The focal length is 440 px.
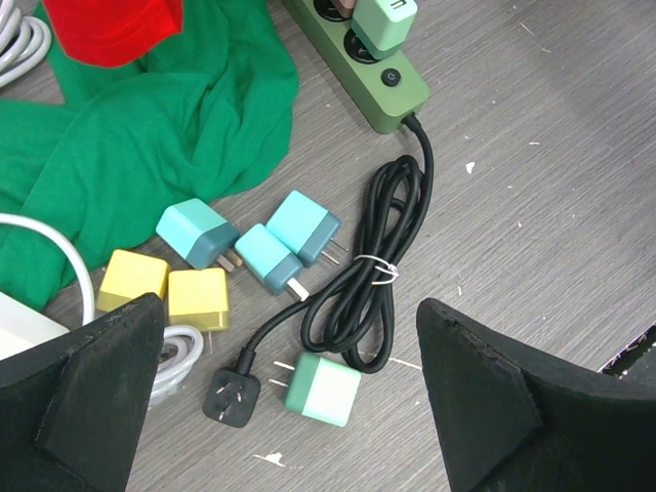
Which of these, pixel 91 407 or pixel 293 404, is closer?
pixel 91 407

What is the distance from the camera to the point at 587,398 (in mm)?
64

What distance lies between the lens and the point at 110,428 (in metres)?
0.101

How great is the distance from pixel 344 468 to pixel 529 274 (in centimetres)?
21.1

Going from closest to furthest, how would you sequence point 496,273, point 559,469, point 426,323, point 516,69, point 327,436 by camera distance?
point 559,469
point 426,323
point 327,436
point 496,273
point 516,69

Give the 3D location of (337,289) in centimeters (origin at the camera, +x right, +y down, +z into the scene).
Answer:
(0.7, 3.3, 33.3)

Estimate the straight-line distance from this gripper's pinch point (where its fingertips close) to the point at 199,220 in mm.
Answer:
178

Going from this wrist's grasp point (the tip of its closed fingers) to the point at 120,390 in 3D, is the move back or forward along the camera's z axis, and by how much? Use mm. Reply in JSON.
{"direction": "back", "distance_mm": 42}

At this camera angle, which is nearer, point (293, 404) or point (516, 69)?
point (293, 404)

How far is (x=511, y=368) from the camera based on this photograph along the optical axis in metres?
0.086

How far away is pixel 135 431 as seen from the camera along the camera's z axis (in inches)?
4.67

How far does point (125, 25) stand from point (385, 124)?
207 mm

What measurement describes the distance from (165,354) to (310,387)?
10.4cm

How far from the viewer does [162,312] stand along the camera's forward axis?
14.3 cm

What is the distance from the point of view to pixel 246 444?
1.028 ft

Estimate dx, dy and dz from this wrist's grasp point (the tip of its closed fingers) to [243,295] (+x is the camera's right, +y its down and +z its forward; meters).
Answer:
(-0.052, 0.019, 0.186)

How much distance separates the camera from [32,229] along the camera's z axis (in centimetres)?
29.6

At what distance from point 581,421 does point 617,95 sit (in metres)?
0.450

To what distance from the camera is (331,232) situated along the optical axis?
0.329 m

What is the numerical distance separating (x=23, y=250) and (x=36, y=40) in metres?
0.178

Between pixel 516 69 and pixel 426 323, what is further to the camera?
pixel 516 69

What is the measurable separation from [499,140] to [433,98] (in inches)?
2.67

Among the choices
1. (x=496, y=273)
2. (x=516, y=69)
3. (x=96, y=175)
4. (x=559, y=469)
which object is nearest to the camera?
(x=559, y=469)

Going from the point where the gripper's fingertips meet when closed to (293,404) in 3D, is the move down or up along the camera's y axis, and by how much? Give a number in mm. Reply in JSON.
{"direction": "down", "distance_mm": 89}

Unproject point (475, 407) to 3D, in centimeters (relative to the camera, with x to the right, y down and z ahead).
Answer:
(3.3, 3.6, 10.2)

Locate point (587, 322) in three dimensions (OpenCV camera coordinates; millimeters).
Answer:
(208, 62, 370)

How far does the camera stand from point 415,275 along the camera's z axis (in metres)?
0.358
